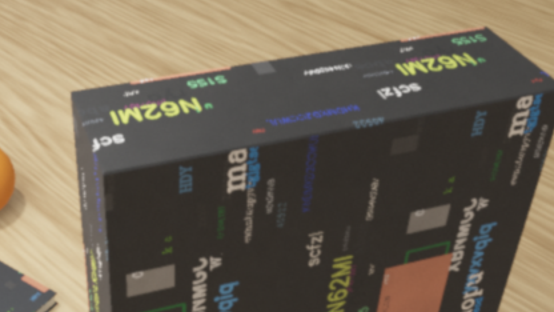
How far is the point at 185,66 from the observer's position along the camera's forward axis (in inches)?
36.56

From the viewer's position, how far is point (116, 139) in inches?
12.52

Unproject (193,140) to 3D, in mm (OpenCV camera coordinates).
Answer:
(-32, -6, 321)

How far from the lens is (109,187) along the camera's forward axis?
30.5 cm

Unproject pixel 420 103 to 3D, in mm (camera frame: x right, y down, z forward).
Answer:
(58, -22, 353)

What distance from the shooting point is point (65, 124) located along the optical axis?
82.2cm

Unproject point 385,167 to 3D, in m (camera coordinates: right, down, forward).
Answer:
(0.044, 0.005, 0.356)

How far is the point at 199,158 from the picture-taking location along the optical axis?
0.314 m

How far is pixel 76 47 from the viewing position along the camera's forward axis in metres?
0.947

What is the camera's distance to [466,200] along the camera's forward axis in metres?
0.388

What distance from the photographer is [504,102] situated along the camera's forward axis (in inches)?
14.19

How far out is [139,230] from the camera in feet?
1.058
